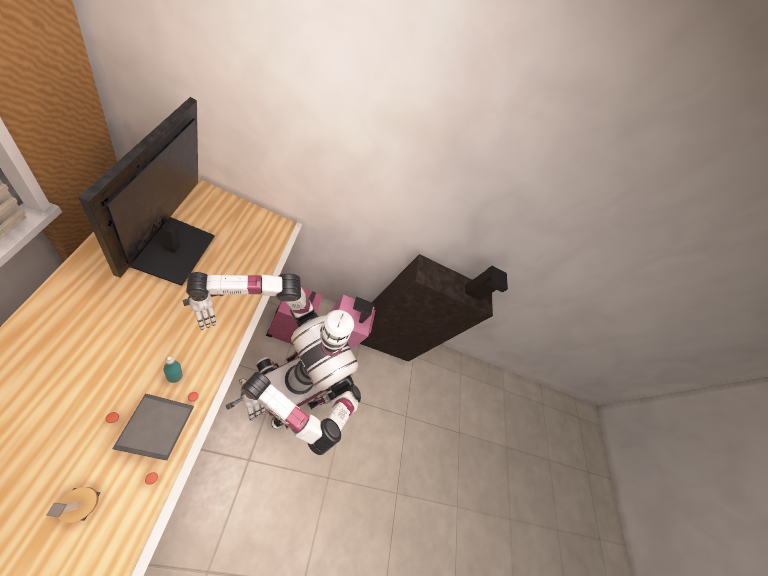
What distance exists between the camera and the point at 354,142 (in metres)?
1.702

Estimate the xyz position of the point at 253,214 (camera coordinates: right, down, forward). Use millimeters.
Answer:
(-888, -500, 2142)

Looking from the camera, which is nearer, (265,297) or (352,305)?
(265,297)

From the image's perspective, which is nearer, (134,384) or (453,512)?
(134,384)

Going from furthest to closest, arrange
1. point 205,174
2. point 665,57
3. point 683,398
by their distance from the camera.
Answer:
point 683,398 > point 205,174 > point 665,57

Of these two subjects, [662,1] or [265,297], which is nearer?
[662,1]

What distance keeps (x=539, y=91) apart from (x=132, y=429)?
222.2 cm

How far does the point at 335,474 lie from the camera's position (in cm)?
241.8

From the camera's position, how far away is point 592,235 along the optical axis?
76.34 inches

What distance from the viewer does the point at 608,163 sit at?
1.567 m

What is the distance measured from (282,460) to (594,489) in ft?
11.332

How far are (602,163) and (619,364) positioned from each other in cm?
248.3

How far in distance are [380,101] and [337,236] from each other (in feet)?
3.357

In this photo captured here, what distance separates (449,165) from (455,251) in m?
0.689

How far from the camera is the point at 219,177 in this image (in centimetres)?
206.0

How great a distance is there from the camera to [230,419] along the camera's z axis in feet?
7.467

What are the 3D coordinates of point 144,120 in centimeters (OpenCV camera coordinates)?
(-137.6, -96.2, 180.8)

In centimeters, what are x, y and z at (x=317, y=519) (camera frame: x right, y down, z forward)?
(-47.2, 164.5, 223.6)

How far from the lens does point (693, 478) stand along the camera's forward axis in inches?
121.31

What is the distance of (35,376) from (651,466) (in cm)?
507.4

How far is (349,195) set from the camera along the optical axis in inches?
78.80

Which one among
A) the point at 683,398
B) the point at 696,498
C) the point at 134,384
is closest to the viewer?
the point at 134,384

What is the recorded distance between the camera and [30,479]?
1178 millimetres
